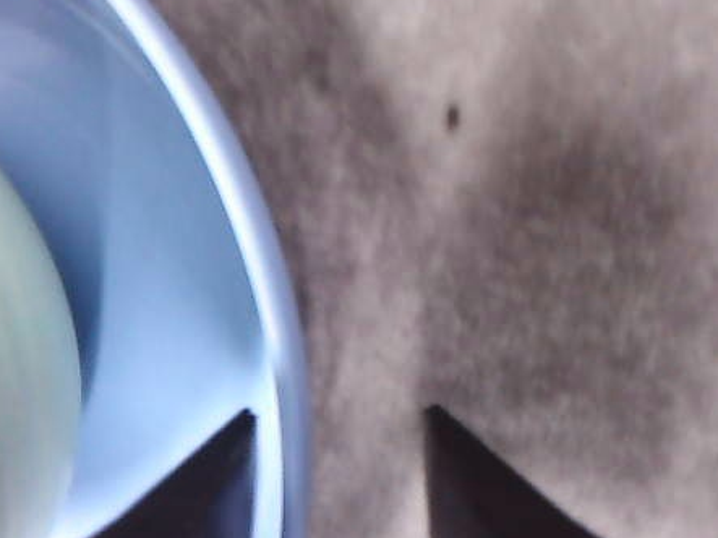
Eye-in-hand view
(1) the depth at pixel (446, 504)? (in meters)
Solution: about 0.103 metres
(2) the depth at pixel (446, 91)? (in meters)
Solution: about 0.113 metres
(3) the depth at pixel (47, 127)? (in meters)
Solution: about 0.138 metres
(4) the depth at pixel (17, 495)? (in meters)
Solution: about 0.110 metres
